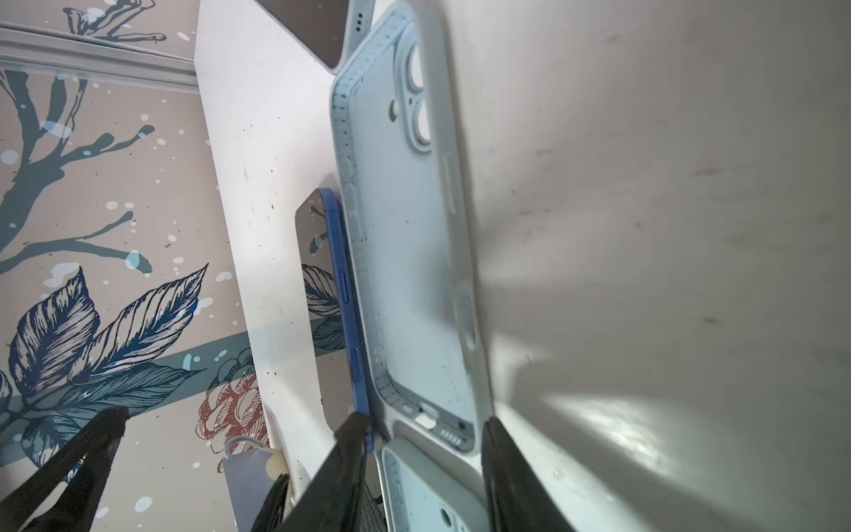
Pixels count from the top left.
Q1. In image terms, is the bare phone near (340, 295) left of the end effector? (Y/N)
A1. Y.

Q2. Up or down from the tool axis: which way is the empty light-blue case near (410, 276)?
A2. The gripper should go up.

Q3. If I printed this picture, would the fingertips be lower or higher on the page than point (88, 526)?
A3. The fingertips are higher in the picture.

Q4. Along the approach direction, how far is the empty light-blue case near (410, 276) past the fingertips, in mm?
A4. The empty light-blue case near (410, 276): 54 millimeters.

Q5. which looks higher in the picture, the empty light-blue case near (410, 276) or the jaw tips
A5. The empty light-blue case near (410, 276) is higher in the picture.

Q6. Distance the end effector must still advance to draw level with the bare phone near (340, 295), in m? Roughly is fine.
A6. 0.08 meters in the pointing direction.

